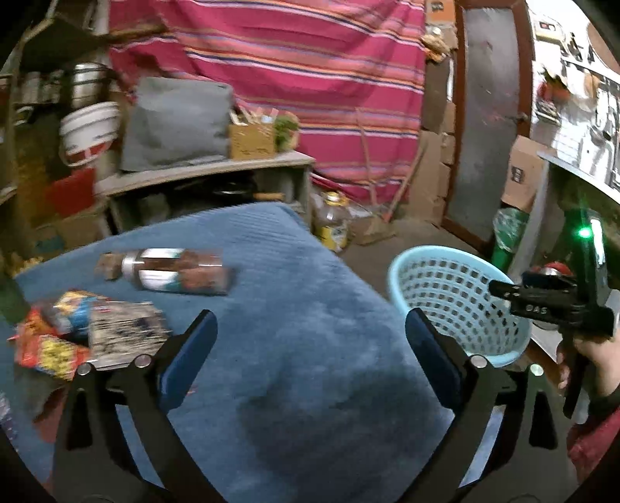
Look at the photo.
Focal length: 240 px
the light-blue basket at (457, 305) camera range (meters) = 0.399
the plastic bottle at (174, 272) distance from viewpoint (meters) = 0.255
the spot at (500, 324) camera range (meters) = 0.295
